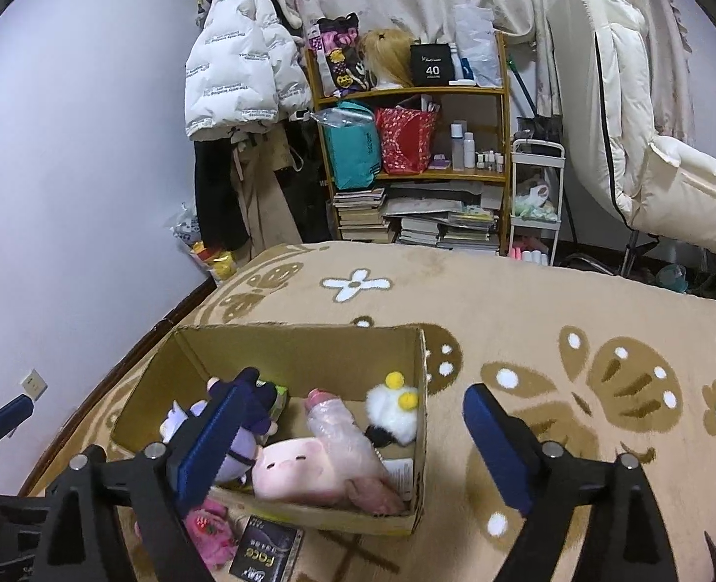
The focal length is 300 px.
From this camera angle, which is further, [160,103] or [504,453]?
[160,103]

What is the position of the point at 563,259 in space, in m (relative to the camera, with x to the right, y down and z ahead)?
(0.908, -0.147, 1.124)

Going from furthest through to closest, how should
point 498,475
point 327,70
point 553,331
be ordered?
point 327,70 → point 553,331 → point 498,475

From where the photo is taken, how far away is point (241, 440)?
0.201 m

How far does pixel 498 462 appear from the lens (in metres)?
0.070

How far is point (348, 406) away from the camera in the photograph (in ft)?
0.988

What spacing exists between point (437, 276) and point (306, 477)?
369 mm

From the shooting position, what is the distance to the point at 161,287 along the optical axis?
43.55 inches

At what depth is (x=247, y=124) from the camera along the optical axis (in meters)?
0.851

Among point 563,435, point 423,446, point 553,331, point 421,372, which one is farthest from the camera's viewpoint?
point 553,331

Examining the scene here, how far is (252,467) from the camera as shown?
21.0 centimetres

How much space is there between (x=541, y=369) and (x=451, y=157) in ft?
3.227

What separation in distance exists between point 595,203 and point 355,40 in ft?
3.963

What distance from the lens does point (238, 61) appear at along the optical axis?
0.678 metres

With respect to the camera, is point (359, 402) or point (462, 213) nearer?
point (359, 402)

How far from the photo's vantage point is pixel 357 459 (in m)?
0.206

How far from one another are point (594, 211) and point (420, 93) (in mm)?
937

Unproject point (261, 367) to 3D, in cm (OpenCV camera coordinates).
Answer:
(-9.7, 7.7, 29.0)

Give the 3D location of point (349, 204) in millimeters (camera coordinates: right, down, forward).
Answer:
(-32, -337, 1158)

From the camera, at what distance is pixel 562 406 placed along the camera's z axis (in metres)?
0.255

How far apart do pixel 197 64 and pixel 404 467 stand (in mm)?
1104

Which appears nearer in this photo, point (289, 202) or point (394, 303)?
point (394, 303)

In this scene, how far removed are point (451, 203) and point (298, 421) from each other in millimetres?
1039
